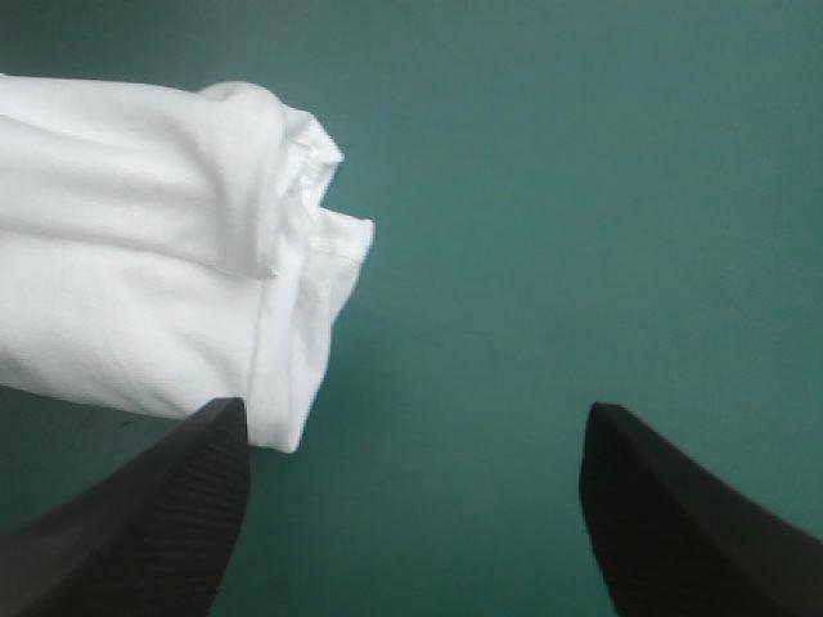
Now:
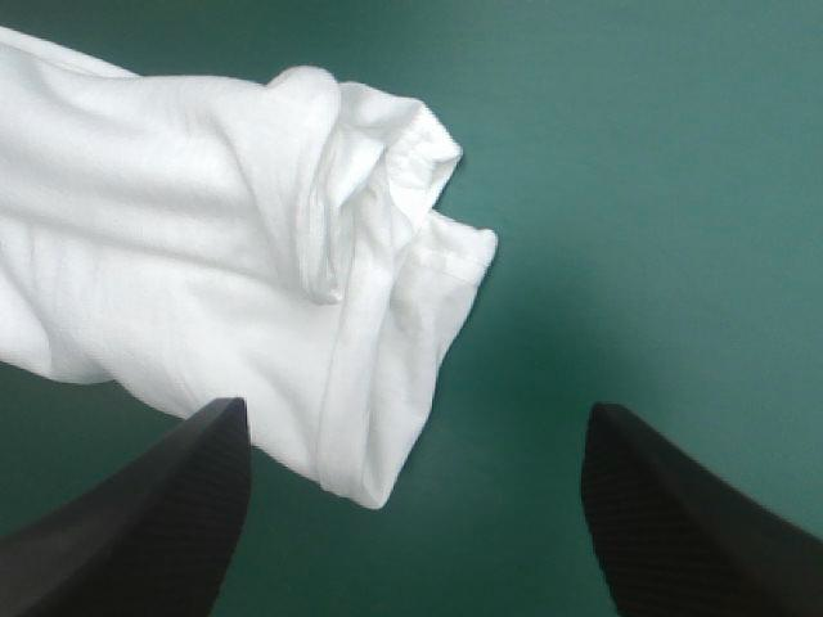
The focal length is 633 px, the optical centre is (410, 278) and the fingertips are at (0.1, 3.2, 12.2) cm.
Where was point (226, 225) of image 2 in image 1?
[177, 214]
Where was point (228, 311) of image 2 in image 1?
[157, 292]
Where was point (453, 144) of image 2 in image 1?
[337, 151]
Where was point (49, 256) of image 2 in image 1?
out of view
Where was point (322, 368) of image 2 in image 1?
[248, 336]
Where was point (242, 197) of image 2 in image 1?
[202, 189]
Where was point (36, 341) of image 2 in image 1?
out of view
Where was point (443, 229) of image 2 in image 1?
[332, 220]
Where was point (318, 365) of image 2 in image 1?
[245, 334]
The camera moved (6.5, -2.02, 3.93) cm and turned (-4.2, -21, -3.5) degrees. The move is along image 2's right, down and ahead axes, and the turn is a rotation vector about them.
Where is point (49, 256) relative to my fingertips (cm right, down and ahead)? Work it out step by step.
Same point in image 1: out of view, so can't triangulate
Depth by eye ≈ 23.9 cm
Right of the camera = (x − centre x) × depth / focal length = (49 − 410) × 23.9 / 633 = -13.6 cm
Down from the camera = (y − centre y) × depth / focal length = (256 − 278) × 23.9 / 633 = -0.8 cm
From the fingertips = (right, down, depth) − fingertips = (-13.6, -0.8, 23.9) − (0.1, 3.2, 12.2) = (-13.7, -4.0, 11.7) cm
Is that point where the fingertips would close? no
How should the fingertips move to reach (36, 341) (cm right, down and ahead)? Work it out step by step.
Same point in image 1: out of view, so can't triangulate
Depth by eye ≈ 24.2 cm
Right of the camera ≈ -14.1 cm
Down from the camera ≈ 2.4 cm
From the fingertips = (right, down, depth) − fingertips = (-14.1, 2.4, 24.2) − (0.1, 3.2, 12.2) = (-14.2, -0.8, 12.0) cm
Is that point where the fingertips would close? no
